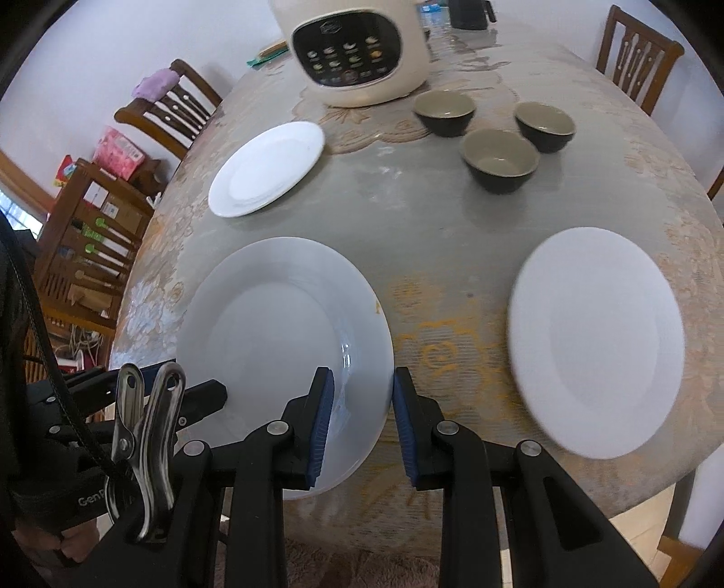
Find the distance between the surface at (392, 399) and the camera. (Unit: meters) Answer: 0.109m
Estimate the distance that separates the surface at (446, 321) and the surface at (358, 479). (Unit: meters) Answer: 0.111m
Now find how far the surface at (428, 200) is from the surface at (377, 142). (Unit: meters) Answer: 0.097m
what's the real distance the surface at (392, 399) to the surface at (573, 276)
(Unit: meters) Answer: 0.139m
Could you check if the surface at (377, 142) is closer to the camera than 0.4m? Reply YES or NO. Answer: YES
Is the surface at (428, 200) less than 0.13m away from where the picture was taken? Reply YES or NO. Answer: NO
